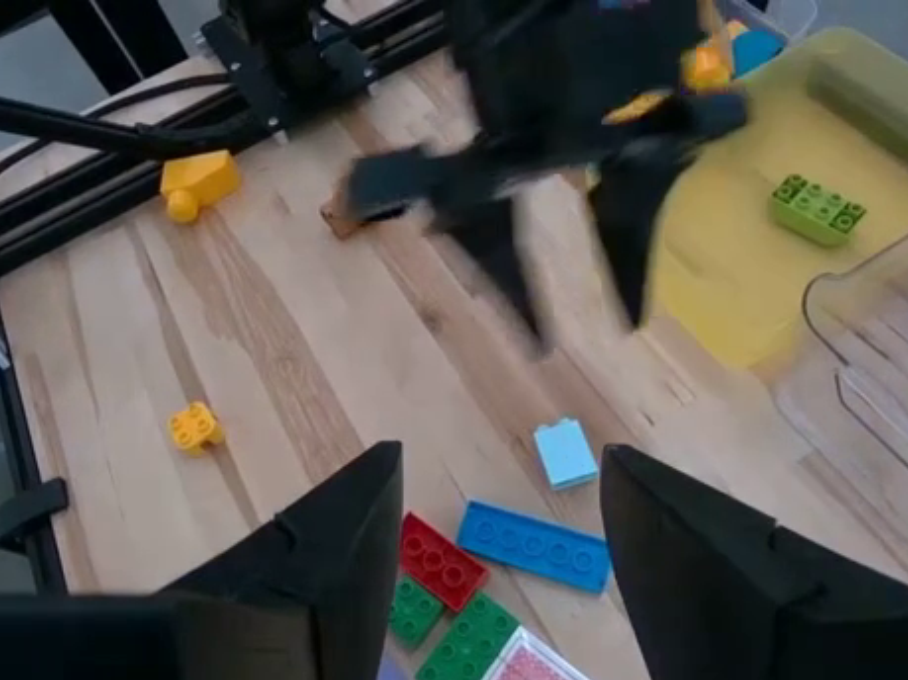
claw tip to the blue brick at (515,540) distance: 32 cm
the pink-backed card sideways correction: right 5 cm
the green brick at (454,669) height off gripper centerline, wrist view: down 25 cm
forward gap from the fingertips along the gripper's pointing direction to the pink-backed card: 18 cm
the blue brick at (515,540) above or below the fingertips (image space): below
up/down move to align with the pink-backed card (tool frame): down 25 cm
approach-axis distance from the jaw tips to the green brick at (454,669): 19 cm
